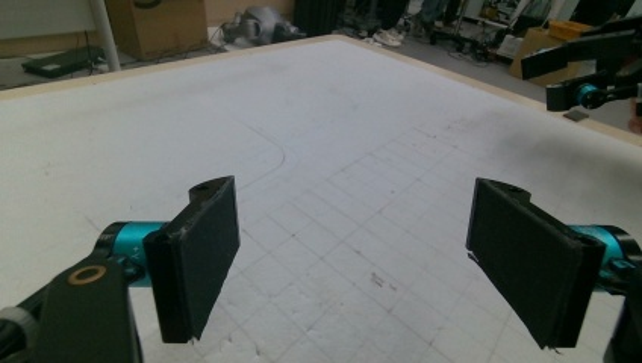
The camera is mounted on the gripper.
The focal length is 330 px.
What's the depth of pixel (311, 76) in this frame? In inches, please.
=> around 16.6 in
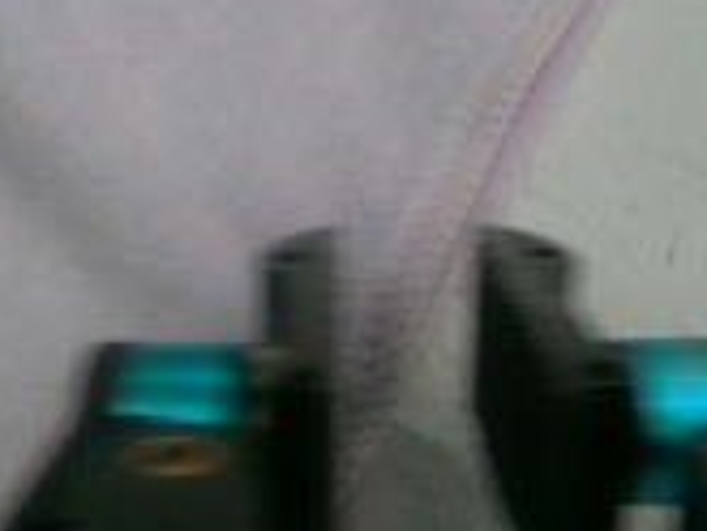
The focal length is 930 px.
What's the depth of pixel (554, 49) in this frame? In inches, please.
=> around 5.7 in
